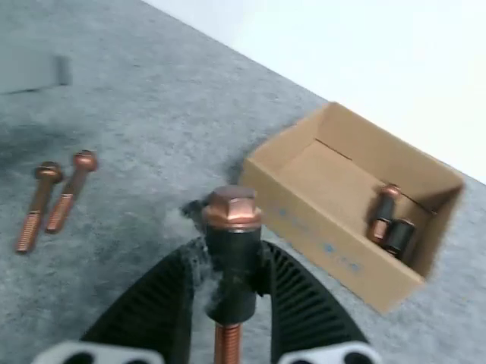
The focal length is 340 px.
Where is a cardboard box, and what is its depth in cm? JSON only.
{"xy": [317, 174], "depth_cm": 35.9}
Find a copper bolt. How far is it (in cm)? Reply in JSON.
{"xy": [85, 161], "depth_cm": 27.9}
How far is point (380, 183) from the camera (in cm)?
37.4
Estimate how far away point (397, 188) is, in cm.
34.5
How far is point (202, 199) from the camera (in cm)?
29.6
